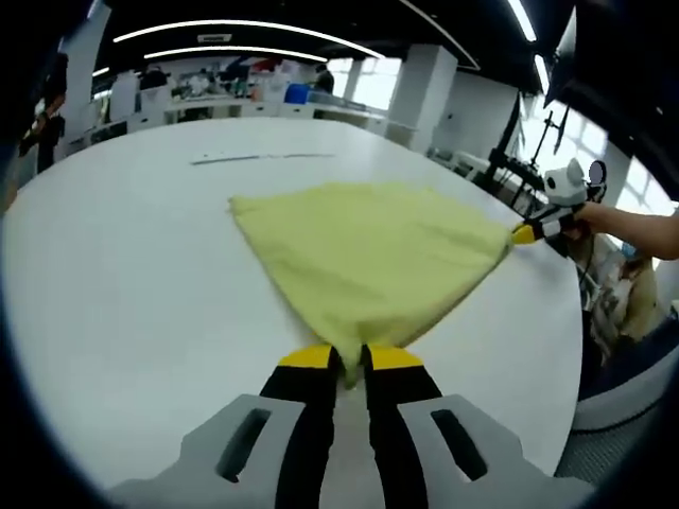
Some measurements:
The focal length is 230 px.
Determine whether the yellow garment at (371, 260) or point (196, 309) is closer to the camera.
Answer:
Point (196, 309)
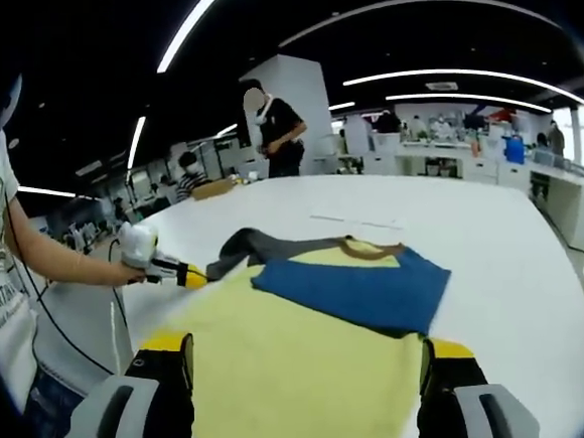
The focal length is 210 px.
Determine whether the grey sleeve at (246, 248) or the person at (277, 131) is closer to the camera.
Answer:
The grey sleeve
